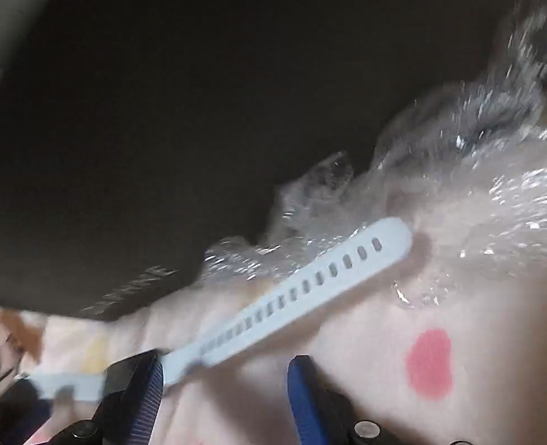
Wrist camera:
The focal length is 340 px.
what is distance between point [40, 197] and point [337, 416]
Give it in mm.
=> My estimate is 101 mm.
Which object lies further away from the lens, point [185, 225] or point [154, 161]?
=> That would be point [185, 225].
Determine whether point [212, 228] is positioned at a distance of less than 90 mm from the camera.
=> no
